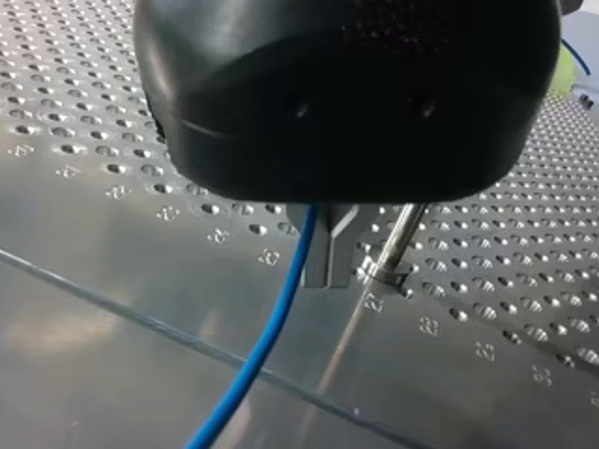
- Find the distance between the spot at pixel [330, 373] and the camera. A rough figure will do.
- 0.16 metres
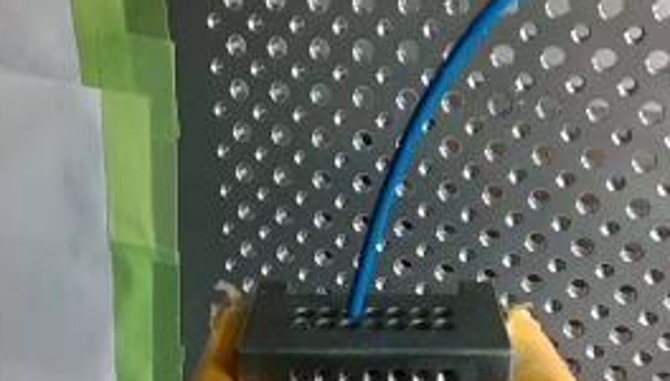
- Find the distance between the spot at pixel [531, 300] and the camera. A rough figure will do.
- 0.35 metres
